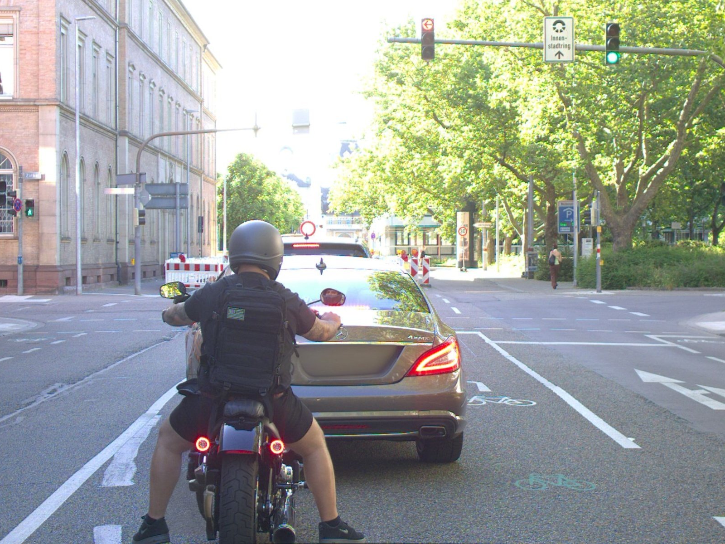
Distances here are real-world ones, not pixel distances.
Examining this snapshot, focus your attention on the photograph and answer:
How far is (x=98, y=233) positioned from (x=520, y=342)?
31.5 m

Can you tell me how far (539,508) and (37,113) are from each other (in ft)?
135

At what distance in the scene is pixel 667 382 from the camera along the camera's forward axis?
58.4 ft

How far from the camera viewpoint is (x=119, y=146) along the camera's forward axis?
57.9m

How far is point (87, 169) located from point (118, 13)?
27.7 ft

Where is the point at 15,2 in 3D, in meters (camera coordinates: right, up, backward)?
(-10.80, 8.32, -48.25)

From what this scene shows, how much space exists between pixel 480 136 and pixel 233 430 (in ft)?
213

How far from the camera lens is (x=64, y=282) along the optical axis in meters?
48.2

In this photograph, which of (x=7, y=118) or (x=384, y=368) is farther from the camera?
(x=7, y=118)

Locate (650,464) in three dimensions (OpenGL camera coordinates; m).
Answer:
(2.06, -1.36, -11.09)

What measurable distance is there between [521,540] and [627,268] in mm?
48038

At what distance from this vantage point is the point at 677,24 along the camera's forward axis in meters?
48.5

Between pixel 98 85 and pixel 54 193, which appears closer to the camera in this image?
pixel 54 193

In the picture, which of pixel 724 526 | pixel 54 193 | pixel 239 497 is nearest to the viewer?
pixel 239 497

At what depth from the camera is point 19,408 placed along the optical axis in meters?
15.0

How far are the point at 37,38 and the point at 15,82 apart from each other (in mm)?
1559

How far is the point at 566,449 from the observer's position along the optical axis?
11663mm

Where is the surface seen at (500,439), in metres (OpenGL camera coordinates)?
(1.10, -1.31, -12.31)

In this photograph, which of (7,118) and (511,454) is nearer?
(511,454)

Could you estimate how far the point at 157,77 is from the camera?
66.2m

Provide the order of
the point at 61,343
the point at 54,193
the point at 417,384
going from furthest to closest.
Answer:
the point at 54,193, the point at 61,343, the point at 417,384

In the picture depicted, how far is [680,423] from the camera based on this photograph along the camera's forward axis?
44.8 ft

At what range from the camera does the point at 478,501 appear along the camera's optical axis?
9.35 m
